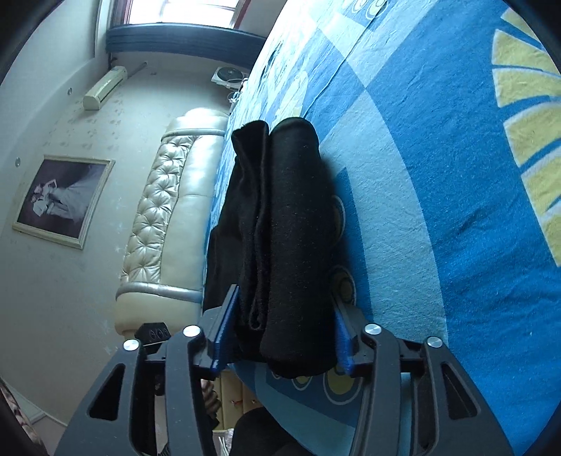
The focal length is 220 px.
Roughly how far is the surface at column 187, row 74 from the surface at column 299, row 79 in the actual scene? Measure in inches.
approx. 115.3 in

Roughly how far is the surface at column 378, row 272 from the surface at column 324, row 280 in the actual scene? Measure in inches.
approx. 1.0 in

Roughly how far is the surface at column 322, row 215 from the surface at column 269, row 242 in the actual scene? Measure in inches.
approx. 1.2 in

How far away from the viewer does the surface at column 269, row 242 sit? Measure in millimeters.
approx. 110 mm

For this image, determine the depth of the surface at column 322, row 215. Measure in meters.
approx. 0.107 m

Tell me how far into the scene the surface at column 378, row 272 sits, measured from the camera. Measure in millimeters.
approx. 92 mm

